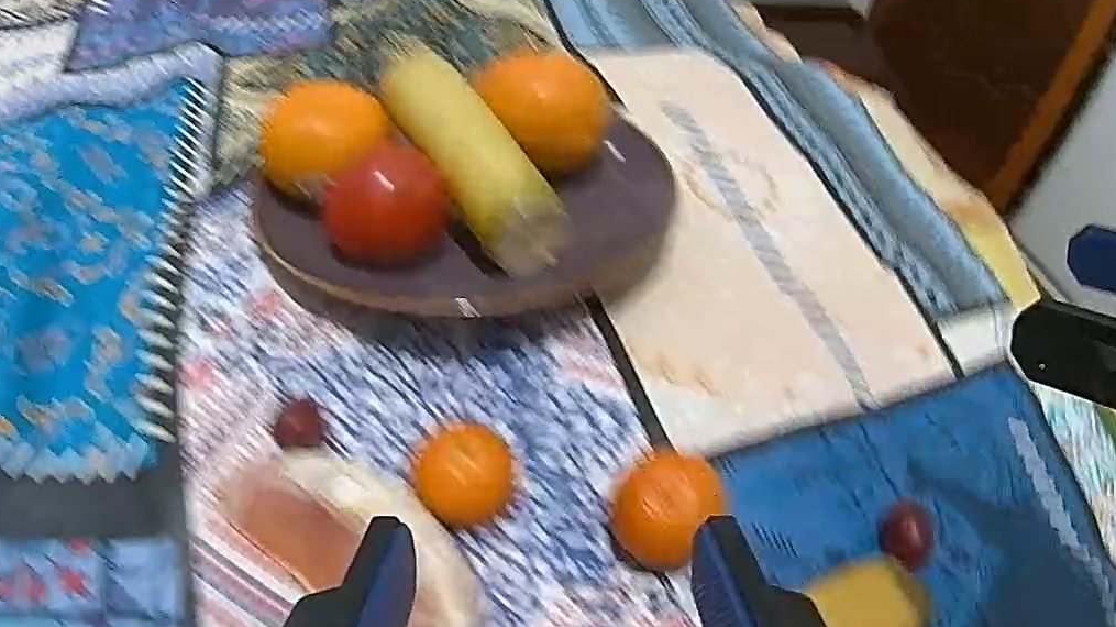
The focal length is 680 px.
If this photo were rotated 180 degrees, which side would the red tomato at [387, 209] be on, right or left?
A) left
B) right
B) right
If a finger tracing straight across the picture must touch the small dark red fruit at [906, 532] before the red tomato at [387, 209], does it start from the left or right?
A) left
B) right
B) right
Cutting the print down the middle and keeping only the left piece, would you still have most of the small dark red fruit at [906, 532]?
A) no
B) yes
A) no
